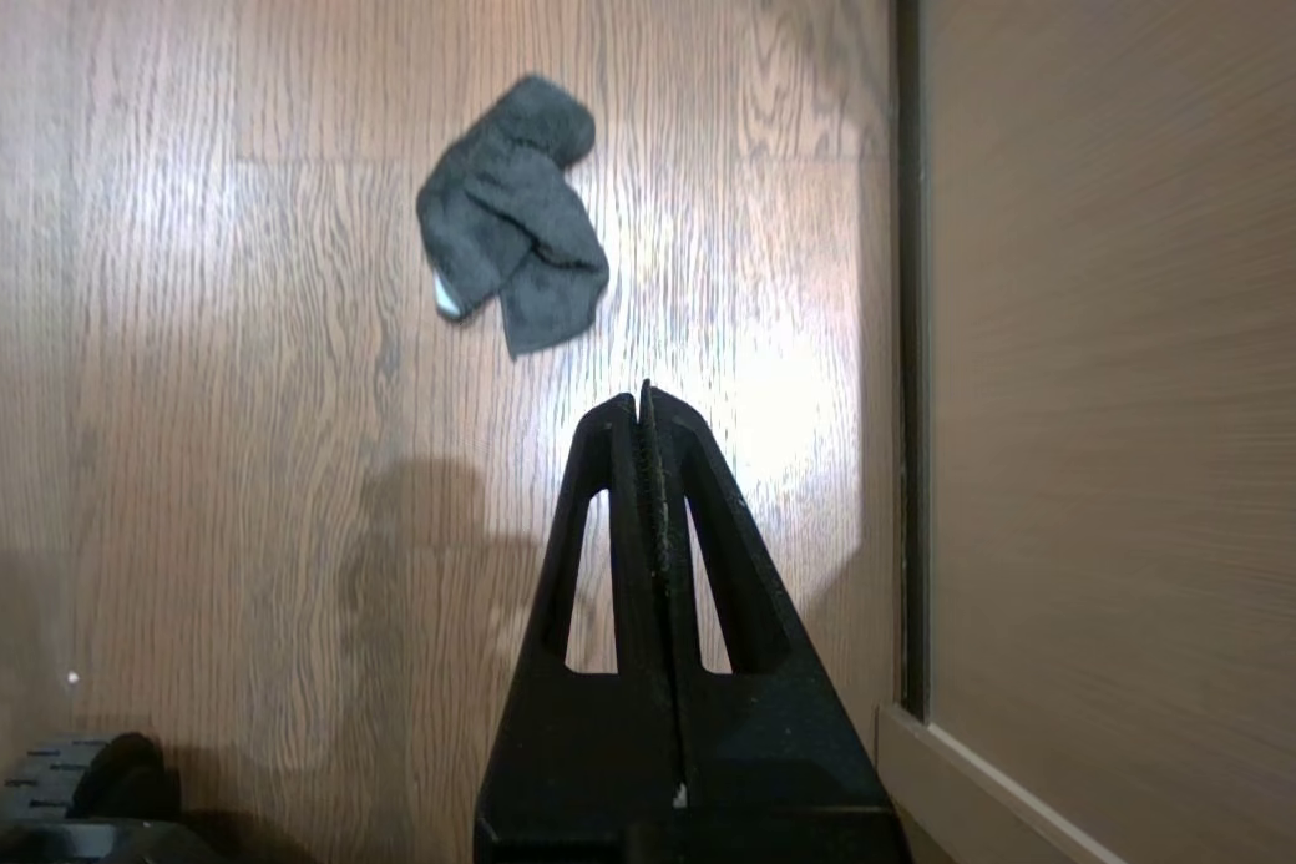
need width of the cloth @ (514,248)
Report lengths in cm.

About 12.4 centimetres.

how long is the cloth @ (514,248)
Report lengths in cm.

About 19.4 centimetres.

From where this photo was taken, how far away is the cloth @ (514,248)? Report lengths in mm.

About 582 millimetres.

